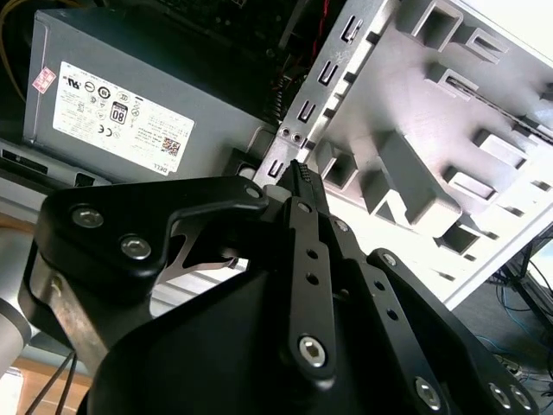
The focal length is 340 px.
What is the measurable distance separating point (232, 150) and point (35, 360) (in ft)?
3.094

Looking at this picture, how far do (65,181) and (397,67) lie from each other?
29.3cm

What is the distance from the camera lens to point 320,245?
0.103 m

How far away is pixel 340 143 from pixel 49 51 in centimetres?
26.3

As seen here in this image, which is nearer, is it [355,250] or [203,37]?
[355,250]

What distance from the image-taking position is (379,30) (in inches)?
12.24

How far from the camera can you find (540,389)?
2.017m

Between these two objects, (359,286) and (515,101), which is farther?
(515,101)

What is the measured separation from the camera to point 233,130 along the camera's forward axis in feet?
0.661

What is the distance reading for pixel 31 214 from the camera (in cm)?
43.3

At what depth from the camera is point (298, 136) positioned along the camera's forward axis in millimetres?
190

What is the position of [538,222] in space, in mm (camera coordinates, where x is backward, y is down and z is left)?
(-414, 22, -322)

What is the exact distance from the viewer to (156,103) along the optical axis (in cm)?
19.5

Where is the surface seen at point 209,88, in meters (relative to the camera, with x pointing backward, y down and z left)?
(-0.198, -0.067, 0.038)

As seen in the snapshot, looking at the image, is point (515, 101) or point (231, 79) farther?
point (515, 101)

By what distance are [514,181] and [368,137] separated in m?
0.175

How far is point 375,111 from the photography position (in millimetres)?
344

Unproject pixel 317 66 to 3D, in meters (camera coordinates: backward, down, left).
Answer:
(-0.169, -0.068, -0.021)

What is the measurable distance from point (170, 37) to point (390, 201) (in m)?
0.283

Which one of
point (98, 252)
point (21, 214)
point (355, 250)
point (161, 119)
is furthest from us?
point (21, 214)

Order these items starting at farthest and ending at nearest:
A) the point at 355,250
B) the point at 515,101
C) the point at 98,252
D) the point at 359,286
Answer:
the point at 515,101 > the point at 355,250 > the point at 359,286 > the point at 98,252

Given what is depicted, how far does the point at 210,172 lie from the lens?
0.216 metres

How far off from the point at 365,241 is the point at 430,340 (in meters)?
0.349
